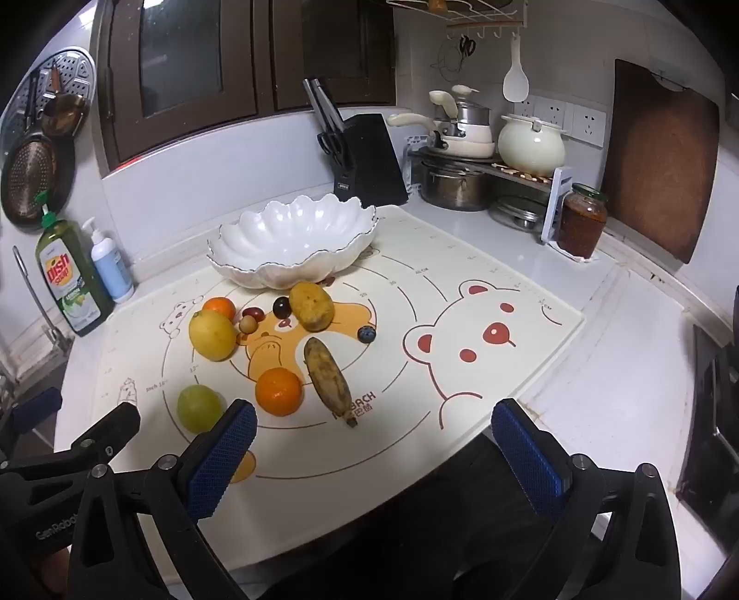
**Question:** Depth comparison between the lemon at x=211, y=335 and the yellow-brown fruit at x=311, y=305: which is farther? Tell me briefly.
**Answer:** Farther: the yellow-brown fruit

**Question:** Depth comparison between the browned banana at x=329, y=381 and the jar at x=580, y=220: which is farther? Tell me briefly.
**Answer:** Farther: the jar

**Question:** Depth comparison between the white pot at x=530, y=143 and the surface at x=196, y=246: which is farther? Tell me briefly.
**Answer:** Farther: the surface at x=196, y=246

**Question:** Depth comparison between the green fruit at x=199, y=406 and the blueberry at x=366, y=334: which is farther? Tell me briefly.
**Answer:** Farther: the blueberry

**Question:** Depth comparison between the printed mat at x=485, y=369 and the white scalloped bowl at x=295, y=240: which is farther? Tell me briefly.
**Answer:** Farther: the white scalloped bowl

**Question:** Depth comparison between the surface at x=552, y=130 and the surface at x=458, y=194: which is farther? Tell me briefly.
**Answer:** Farther: the surface at x=458, y=194

